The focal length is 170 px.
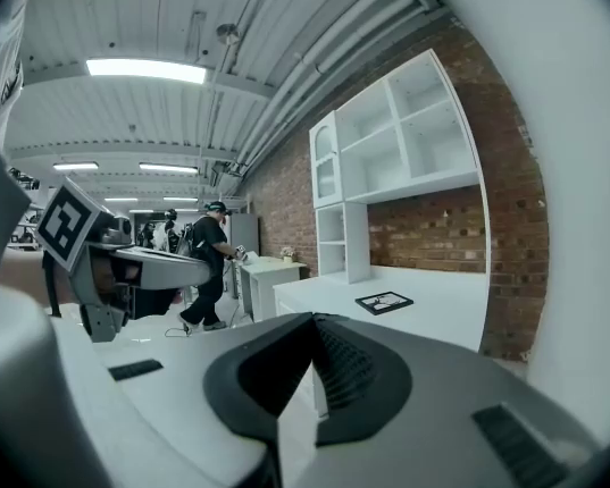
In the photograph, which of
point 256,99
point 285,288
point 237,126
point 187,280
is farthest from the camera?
point 237,126

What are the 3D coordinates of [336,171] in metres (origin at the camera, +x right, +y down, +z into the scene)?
(0.198, -0.450, 0.995)

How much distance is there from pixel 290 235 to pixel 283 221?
0.883 ft

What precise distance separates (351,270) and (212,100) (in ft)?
8.583

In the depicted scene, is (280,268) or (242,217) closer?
(280,268)

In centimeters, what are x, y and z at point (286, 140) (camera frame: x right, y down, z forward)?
(-26.8, -146.7, 215.4)

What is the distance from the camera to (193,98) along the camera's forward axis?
1.559m

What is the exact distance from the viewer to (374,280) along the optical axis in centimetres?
101.7

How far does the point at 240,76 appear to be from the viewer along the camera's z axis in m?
1.375

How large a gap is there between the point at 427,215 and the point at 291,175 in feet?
5.581

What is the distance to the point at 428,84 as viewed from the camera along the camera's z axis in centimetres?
57.5

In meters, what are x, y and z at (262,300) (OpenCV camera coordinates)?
(-0.411, 0.554, 1.633)

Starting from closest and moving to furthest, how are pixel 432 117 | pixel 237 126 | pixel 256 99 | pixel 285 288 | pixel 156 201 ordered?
pixel 432 117 < pixel 285 288 < pixel 256 99 < pixel 237 126 < pixel 156 201

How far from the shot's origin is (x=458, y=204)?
2.312 feet

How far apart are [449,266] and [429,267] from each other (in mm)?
114

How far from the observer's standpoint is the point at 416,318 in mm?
516

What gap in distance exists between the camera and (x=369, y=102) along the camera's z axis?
82.1 centimetres

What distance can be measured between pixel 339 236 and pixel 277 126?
1.756 meters

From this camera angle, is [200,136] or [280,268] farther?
[200,136]

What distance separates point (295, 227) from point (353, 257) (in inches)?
46.20

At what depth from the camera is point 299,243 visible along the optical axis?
2.065 meters

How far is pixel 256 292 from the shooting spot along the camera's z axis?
1.763 meters
